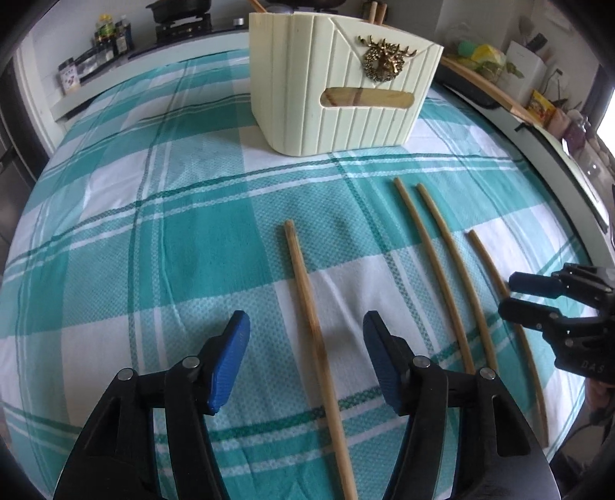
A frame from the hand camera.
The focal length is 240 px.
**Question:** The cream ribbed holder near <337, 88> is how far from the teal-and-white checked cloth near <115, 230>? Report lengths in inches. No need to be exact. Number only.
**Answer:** 8

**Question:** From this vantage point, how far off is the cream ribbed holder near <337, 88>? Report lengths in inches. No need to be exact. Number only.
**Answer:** 6

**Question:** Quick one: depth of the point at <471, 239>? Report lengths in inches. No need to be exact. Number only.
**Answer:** 7

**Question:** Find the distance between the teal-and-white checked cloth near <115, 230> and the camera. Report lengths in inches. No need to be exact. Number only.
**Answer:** 6

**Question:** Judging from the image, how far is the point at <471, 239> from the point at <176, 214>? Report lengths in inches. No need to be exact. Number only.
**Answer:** 9

